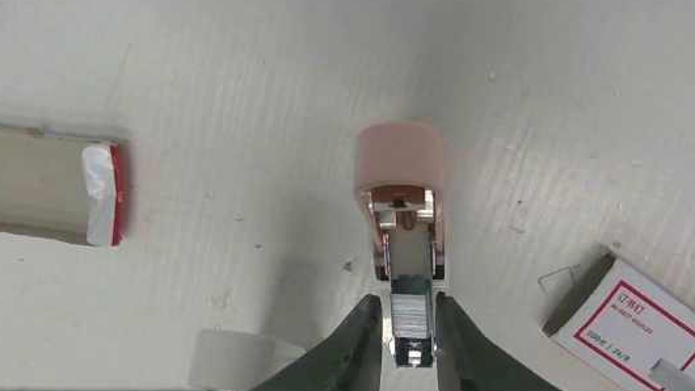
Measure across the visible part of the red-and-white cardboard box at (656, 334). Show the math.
Actual size: about 3.7 cm
Endpoints: (620, 385), (680, 302)
Apparent size = sqrt((680 - 620)^2 + (385 - 302)^2) = 102 px
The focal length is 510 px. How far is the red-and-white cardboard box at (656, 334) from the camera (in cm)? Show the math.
Distance = focal length * actual size / apparent size = 510 * 3.7 / 102 = 18.5 cm
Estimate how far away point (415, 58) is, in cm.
17.7
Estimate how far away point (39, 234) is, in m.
0.192
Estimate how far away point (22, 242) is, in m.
0.198
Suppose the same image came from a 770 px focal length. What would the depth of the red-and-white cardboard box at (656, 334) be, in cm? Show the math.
Distance = focal length * actual size / apparent size = 770 * 3.7 / 102 = 27.9 cm
